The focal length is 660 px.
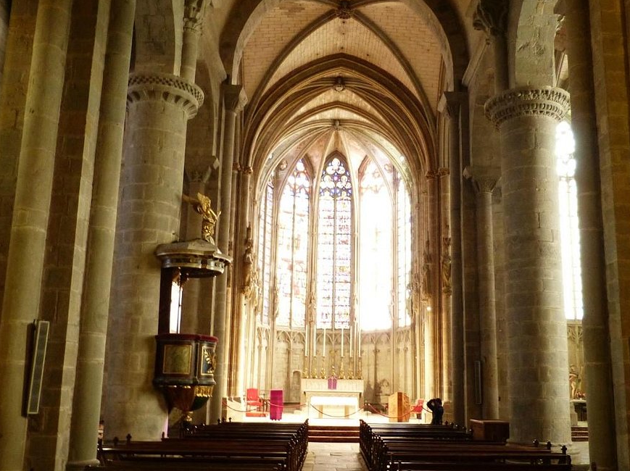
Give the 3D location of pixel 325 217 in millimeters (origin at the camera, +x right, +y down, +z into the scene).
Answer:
(626, -994, 37414)

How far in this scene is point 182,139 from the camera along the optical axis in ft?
41.5

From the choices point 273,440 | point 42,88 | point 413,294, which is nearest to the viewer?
point 42,88

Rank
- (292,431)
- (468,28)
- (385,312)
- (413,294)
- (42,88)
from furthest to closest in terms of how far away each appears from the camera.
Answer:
(385,312) > (413,294) > (468,28) > (292,431) > (42,88)

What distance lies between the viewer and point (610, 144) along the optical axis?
8.11 meters

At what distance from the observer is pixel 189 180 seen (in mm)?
18232

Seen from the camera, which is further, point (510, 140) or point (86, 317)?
point (510, 140)

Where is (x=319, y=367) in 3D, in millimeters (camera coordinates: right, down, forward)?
(239, 6983, 35010)

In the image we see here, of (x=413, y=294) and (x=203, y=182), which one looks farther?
(x=413, y=294)

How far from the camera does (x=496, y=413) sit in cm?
1501

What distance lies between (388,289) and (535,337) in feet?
78.7

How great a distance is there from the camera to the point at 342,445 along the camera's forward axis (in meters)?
19.2

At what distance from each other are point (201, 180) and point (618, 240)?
12.2m

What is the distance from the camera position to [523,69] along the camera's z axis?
13156 millimetres

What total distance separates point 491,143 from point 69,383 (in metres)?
12.3

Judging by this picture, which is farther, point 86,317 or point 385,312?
point 385,312

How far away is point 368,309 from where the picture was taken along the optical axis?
120ft

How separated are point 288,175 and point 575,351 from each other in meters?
18.8

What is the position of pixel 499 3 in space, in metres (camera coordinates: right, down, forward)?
(3.84, -4.80, 13.73)

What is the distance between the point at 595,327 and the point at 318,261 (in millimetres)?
28868

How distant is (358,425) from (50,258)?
15864 millimetres

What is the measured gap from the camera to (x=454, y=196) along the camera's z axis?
17388 millimetres

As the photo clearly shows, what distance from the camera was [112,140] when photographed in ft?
29.6
